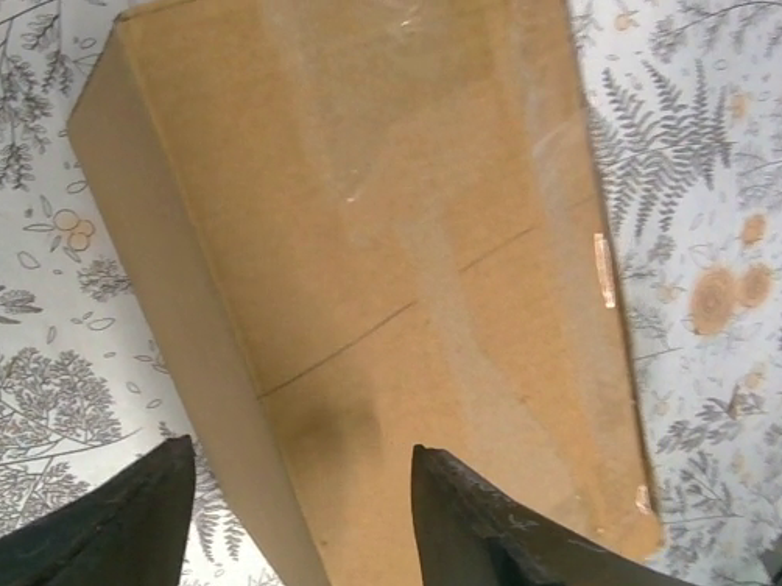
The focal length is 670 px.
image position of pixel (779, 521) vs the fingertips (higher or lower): lower
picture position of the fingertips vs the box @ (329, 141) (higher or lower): lower
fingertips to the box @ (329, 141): 0.071 m
